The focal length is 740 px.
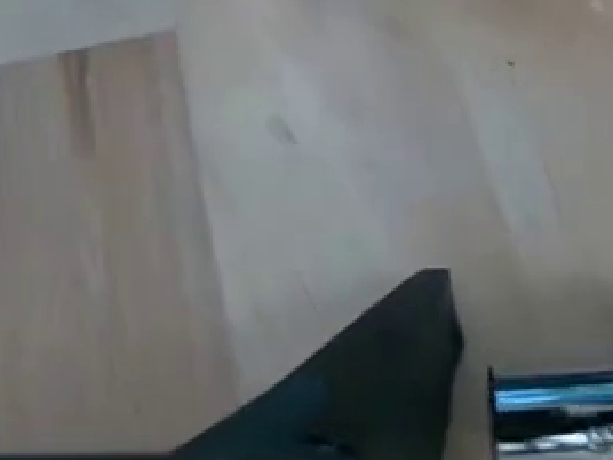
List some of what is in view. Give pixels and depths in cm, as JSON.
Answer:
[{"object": "small chrome socket", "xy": [566, 410], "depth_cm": 9.1}]

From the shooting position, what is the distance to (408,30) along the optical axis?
0.369 ft

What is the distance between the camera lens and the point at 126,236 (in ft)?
0.361

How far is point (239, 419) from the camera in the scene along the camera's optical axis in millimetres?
69

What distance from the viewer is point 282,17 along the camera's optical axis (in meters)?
0.116

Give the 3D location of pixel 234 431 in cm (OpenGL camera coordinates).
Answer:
(-0.5, -1.7, -6.6)

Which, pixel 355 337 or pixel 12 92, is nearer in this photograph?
pixel 355 337

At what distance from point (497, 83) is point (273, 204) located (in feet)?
0.124

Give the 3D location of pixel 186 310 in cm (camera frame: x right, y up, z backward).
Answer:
(-1.5, -1.0, -10.6)

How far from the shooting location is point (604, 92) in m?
0.105

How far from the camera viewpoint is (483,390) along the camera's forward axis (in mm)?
97

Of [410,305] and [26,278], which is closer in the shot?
[410,305]

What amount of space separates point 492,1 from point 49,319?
0.256ft

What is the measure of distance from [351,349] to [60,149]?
2.27 inches

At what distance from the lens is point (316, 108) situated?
0.111 metres

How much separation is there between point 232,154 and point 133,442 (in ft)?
0.131

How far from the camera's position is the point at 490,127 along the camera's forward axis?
0.349ft
